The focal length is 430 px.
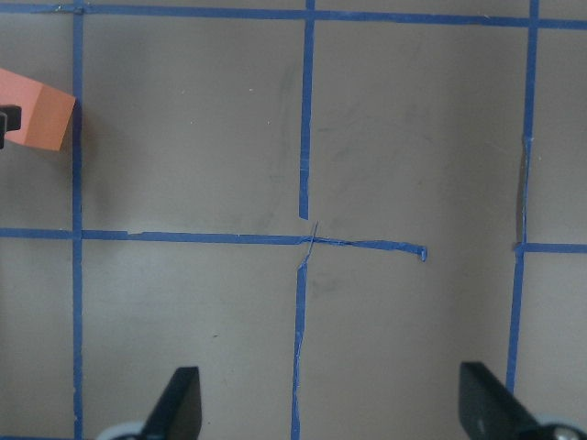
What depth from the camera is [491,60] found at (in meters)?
0.446

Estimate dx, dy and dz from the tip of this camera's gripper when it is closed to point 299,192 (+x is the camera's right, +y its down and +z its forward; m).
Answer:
(-0.007, -0.089, 0.296)

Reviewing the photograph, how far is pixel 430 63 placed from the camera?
44.6cm

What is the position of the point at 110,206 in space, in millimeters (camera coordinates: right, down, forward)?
(-197, -16, 456)

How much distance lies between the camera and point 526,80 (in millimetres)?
448

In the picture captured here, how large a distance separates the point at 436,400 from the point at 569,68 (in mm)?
386

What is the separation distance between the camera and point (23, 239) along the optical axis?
0.459 m

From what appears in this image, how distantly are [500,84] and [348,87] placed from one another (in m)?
0.160

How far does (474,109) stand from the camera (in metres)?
0.450

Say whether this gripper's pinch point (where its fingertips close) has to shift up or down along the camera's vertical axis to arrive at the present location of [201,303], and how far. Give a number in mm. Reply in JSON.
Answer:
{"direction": "down", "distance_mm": 32}

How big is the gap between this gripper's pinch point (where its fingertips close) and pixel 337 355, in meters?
0.325

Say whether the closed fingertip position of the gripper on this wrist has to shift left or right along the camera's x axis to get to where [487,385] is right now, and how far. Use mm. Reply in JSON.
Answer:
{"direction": "right", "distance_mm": 45}

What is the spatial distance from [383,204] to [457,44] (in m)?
0.184

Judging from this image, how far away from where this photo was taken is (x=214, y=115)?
450 millimetres

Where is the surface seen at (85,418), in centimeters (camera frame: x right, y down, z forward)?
(-23.4, 22.1, 47.4)

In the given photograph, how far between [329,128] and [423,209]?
13.3 cm

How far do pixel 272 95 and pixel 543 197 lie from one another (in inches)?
12.21

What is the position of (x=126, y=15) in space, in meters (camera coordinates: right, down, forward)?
(-0.175, -0.215, 0.441)

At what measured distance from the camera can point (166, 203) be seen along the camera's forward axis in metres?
0.456

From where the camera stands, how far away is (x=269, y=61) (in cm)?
44.5

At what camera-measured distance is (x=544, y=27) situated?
0.444m

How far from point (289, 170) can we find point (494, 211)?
0.740 ft
